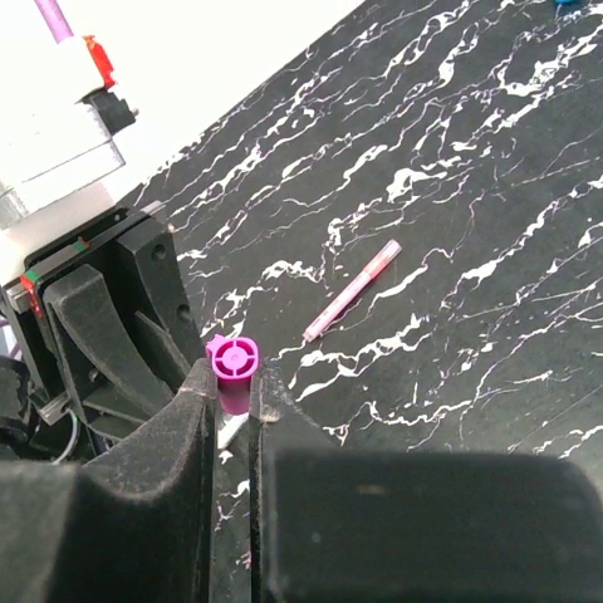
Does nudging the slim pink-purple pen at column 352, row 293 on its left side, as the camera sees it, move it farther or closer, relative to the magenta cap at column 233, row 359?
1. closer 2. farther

2. farther

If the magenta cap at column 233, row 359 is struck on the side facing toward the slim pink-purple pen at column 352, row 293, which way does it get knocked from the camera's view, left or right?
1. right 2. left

2. left

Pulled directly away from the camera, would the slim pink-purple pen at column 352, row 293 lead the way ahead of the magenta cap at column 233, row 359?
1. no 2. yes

2. yes

